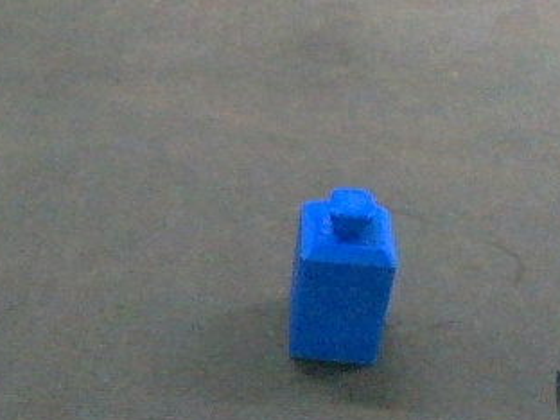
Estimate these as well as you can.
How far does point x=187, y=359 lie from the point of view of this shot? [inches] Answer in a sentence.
Looking through the camera, point x=187, y=359 is about 15.0 in away.
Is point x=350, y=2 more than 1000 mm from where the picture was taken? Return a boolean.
false
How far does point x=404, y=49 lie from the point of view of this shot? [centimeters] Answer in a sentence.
The distance between the lens and point x=404, y=49 is 75.4 cm.
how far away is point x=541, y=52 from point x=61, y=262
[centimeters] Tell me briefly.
Straight-line distance, point x=61, y=262 to point x=541, y=52: 56.4 cm.
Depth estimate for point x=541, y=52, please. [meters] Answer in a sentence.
Point x=541, y=52 lies at roughly 0.773 m from the camera.
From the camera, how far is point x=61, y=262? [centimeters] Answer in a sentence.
From the viewpoint of this photo, point x=61, y=262 is 43.3 cm away.
